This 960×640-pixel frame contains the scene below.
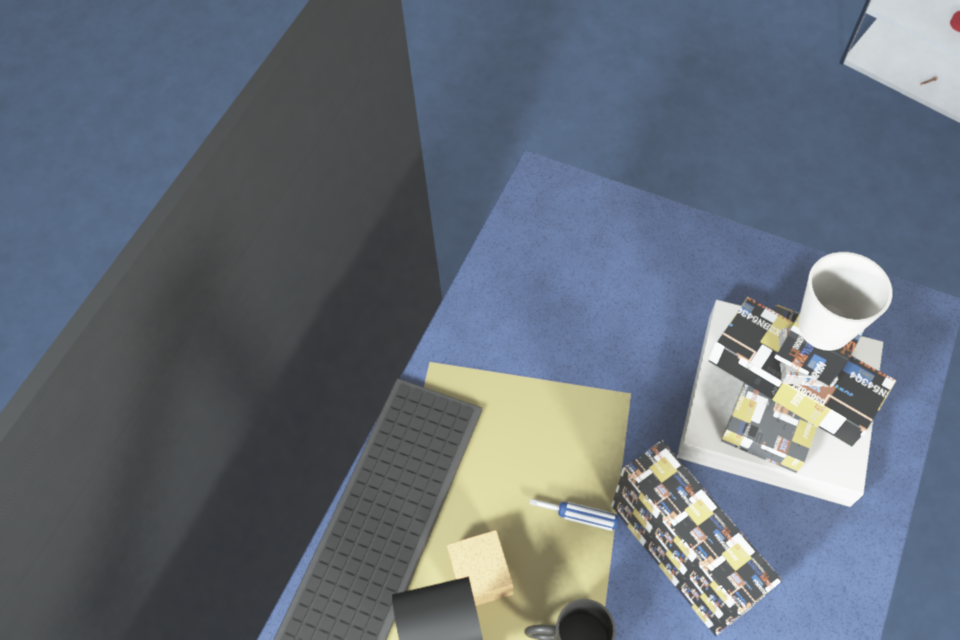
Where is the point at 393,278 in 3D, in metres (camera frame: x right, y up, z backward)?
(-0.166, 0.080, -1.779)

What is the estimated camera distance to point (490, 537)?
1.16 metres

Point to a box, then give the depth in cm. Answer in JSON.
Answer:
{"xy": [482, 566], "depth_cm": 114.5}

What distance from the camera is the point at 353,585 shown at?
1.18 m

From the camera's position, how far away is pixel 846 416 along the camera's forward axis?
1.12m

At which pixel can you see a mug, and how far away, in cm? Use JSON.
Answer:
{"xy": [577, 623], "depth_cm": 115.7}

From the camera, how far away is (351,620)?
3.788ft

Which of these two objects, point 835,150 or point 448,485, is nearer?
point 448,485

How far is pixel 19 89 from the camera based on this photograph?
8.870ft

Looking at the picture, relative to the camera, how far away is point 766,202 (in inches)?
95.70

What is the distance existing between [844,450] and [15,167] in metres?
2.30

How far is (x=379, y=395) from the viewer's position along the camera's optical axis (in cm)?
196.7

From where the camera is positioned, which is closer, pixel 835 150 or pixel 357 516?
pixel 357 516

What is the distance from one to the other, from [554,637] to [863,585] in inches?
15.76

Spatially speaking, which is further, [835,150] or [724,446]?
[835,150]

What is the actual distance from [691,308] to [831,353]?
0.32m

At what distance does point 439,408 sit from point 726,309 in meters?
0.43

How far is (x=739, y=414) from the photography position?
118.9 cm

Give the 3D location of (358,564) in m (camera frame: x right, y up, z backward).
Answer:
(-0.155, -0.313, -1.187)
